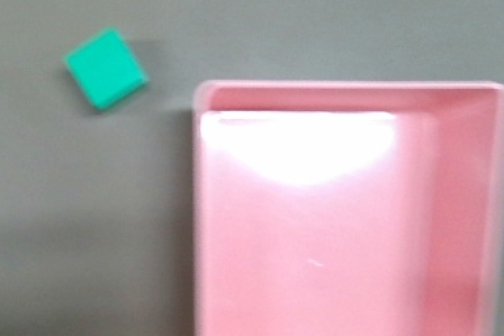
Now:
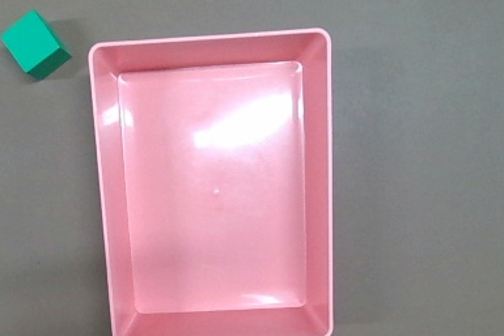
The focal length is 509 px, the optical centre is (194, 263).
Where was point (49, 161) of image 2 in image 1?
[111, 217]
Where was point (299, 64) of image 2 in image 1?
[433, 118]
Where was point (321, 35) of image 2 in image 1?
[494, 92]
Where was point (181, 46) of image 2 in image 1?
[316, 91]
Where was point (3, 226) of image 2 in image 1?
[44, 297]
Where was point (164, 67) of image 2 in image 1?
[269, 109]
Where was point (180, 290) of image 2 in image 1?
out of view
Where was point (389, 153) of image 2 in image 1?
out of view
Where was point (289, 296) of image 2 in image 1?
out of view
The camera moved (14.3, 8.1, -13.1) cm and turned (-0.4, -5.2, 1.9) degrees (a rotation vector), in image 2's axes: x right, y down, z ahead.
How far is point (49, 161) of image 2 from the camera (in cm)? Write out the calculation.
Match in image 1: (111, 217)
Lens distortion: small
Corrected for the turn = (111, 217) rotated by (0.4, 5.2, -1.9) degrees = (156, 216)
Shift in x = 156 - 49 = 107 px
Pixels from centre = 156 - 194 = -38 px
Depth = (focal length * move right - pixels from centre * move ahead) / shift = (509 * 14.3 - (-38) * (-13.1)) / 107 = (7278.7 - 497.8) / 107 = 6780.9 / 107 = 63.4 cm
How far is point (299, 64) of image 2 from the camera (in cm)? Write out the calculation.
Match in image 1: (433, 118)
Lens distortion: small
Corrected for the turn = (433, 118) rotated by (0.4, 5.2, -1.9) degrees = (487, 98)
Shift in x = 487 - 299 = 188 px
Pixels from centre = 487 - 194 = 293 px
Depth = (focal length * move right - pixels from centre * move ahead) / shift = (509 * 14.3 - 293 * (-13.1)) / 188 = (7278.7 - (-3838.3)) / 188 = 11117 / 188 = 59.1 cm
